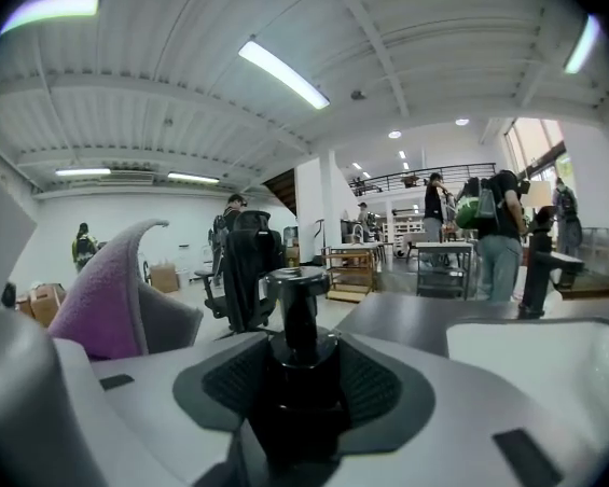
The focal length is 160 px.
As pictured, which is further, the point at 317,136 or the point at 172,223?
the point at 172,223

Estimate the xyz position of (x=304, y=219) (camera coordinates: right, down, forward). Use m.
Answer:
(0.001, -0.552, 3.676)

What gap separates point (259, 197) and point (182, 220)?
2.496 metres

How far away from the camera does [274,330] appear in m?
1.551

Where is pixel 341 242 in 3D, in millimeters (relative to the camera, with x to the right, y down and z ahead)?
(684, -13, 2996)

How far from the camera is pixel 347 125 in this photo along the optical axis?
251.7 centimetres

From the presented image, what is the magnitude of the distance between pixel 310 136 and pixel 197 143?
2.155m

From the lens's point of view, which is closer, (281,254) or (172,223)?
(281,254)

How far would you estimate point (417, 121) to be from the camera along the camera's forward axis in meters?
1.882

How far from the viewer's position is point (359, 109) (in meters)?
2.084

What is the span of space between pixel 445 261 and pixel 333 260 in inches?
79.42

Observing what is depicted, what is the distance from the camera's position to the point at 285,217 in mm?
5961

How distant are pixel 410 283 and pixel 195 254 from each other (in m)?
5.009

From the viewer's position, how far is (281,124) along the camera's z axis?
8.001 ft

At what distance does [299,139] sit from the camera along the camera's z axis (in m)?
2.866

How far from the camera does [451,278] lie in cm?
185.2

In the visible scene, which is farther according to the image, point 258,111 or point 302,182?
point 302,182
